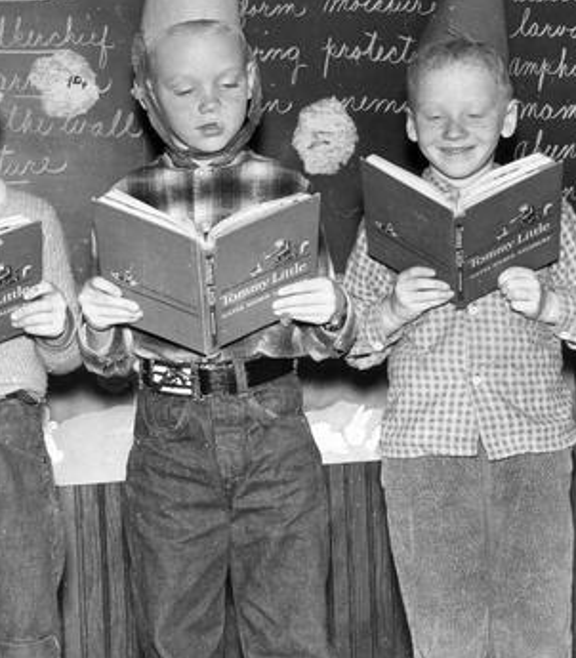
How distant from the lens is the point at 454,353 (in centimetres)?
230

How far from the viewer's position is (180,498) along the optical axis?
7.15ft

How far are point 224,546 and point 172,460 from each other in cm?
15

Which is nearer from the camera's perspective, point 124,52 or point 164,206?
point 164,206

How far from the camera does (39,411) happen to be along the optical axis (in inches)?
87.9

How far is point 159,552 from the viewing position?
2.19 m

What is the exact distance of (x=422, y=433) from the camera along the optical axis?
7.49 feet

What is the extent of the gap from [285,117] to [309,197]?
1.03 m

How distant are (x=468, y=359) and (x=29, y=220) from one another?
69 cm

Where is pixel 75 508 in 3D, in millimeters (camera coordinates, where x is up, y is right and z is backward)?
(-362, -429, -3093)

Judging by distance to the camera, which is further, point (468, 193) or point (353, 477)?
point (353, 477)

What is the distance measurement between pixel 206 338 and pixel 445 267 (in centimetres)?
36

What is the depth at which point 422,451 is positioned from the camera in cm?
228

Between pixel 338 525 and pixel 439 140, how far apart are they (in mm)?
1170

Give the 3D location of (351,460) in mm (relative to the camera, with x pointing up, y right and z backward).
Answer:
(-271, 131, -3171)

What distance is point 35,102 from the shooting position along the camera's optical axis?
9.73 feet

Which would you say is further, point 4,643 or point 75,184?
point 75,184

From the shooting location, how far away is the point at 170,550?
2187 millimetres

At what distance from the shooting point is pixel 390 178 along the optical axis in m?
2.15

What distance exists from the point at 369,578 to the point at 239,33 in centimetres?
138

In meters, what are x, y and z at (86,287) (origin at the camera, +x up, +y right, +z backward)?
(0.06, -0.28, -2.14)
